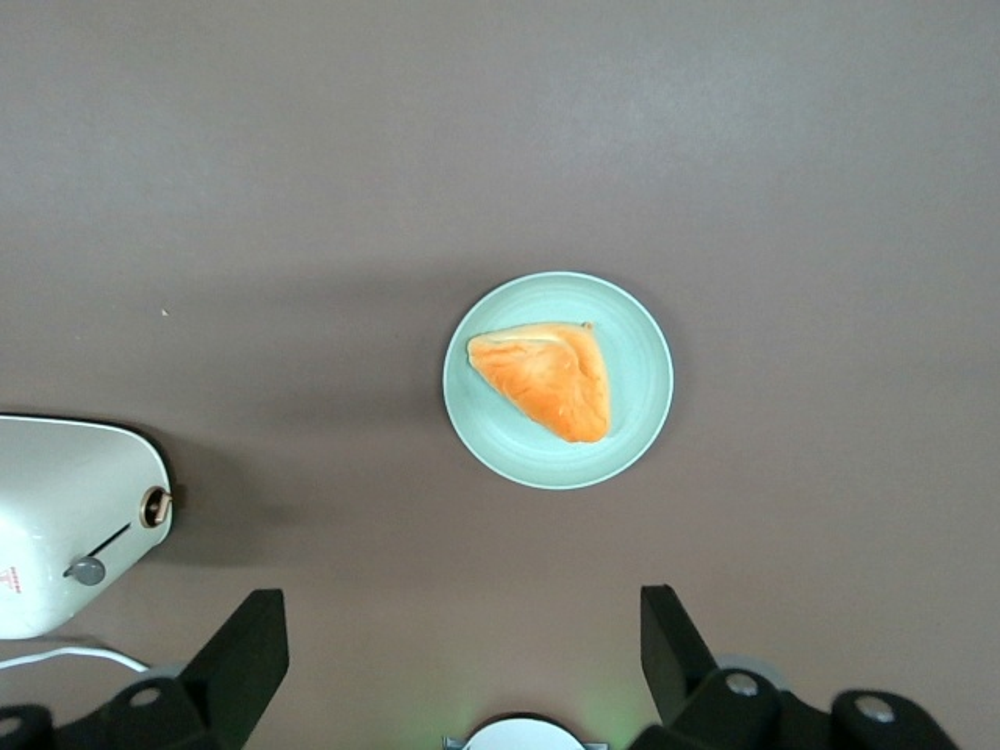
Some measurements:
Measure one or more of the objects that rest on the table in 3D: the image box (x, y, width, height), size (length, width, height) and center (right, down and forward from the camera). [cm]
- light blue plate: [444, 272, 229, 217]; [19.7, 19.2, 1.5]; [5.1, 0.8, 53.9] cm

